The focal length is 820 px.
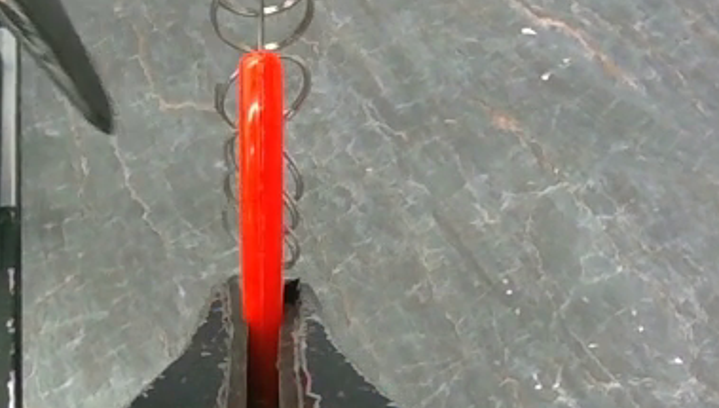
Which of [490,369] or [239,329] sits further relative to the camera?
[490,369]

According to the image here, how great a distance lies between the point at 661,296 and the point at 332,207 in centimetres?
20.5

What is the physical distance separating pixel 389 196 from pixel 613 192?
5.76 inches

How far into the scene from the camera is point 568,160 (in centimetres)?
56.6

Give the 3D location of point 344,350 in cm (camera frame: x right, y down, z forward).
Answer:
(-1.0, 8.4, 47.4)

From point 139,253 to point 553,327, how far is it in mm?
253

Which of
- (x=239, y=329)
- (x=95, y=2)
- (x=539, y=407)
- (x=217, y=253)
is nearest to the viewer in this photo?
(x=239, y=329)

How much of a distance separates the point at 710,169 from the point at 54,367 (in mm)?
439

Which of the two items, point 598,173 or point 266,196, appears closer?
point 266,196

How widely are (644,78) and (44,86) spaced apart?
1.422ft

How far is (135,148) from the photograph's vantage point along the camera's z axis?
548 mm

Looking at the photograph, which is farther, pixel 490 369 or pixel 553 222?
pixel 553 222

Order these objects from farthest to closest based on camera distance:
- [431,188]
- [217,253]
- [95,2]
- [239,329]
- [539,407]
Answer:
[95,2] → [431,188] → [217,253] → [539,407] → [239,329]

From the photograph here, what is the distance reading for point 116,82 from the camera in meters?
0.582

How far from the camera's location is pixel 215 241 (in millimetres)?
510

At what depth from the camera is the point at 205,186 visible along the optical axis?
53.4 cm

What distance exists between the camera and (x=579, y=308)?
50.2cm

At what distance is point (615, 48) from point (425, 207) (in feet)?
0.697

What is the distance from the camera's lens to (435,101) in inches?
23.20

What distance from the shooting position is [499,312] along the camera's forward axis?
1.629 ft

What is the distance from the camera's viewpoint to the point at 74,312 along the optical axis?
475mm

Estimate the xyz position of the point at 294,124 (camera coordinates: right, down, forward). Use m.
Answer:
(-0.046, -0.055, 0.569)

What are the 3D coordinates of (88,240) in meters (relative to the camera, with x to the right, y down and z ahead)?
(-0.171, 0.023, 0.503)
